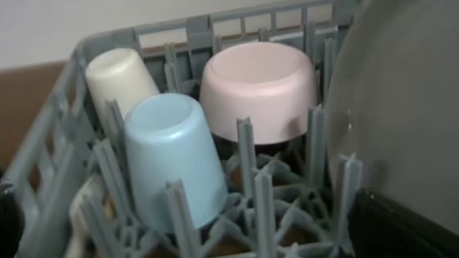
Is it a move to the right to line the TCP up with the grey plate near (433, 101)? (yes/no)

yes

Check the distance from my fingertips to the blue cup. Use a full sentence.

The straight-line distance between the gripper tips and the blue cup is 5.3 inches.

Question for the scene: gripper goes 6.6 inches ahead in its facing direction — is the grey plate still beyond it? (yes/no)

no

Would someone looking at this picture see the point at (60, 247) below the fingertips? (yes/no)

Yes.

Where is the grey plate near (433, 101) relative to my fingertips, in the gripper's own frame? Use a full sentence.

The gripper should go 6.0 inches right, 1.2 inches down and 4.6 inches forward.

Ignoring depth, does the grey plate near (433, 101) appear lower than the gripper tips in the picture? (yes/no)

No.

